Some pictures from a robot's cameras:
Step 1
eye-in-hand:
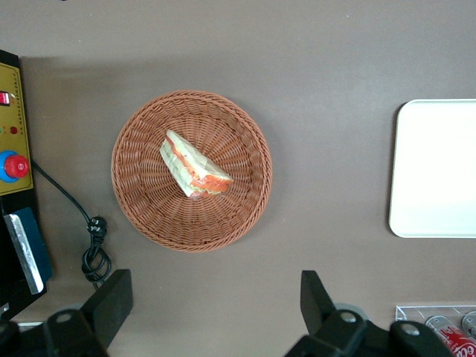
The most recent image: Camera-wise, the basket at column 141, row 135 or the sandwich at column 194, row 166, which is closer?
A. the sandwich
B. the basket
A.
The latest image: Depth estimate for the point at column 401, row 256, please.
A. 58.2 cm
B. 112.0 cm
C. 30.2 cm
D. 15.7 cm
A.
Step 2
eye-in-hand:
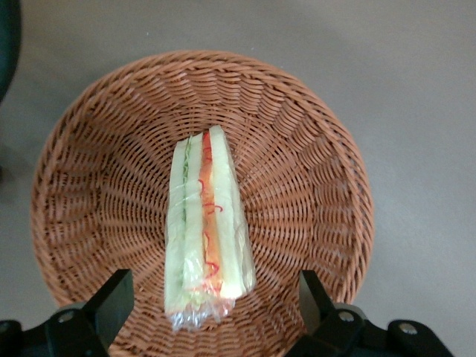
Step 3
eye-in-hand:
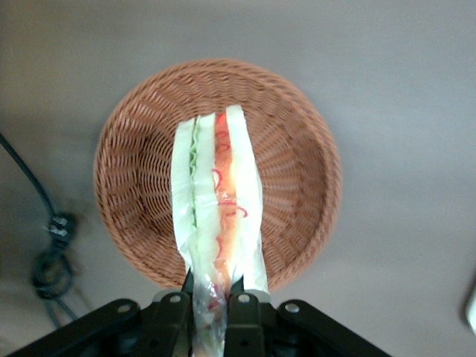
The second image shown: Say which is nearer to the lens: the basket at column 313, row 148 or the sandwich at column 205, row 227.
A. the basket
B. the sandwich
B.
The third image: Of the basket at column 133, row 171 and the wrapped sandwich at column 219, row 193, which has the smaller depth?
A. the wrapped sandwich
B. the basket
A.
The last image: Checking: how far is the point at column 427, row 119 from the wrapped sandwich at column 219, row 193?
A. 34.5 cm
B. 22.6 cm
A.
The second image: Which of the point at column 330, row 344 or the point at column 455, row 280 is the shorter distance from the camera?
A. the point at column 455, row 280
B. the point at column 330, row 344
B.
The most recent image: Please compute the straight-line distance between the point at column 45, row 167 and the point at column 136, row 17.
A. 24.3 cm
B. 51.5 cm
A.
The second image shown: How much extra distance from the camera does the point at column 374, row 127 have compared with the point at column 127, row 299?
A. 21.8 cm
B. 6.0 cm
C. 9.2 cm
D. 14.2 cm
D.
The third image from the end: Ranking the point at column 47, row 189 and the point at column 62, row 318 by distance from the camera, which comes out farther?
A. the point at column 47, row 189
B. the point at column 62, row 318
A.
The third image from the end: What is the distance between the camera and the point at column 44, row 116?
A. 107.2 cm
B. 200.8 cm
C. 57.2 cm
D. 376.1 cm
C.
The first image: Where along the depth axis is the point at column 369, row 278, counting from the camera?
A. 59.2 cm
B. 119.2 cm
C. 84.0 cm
A.
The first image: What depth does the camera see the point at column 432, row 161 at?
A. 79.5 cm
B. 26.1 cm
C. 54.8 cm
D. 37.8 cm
C.
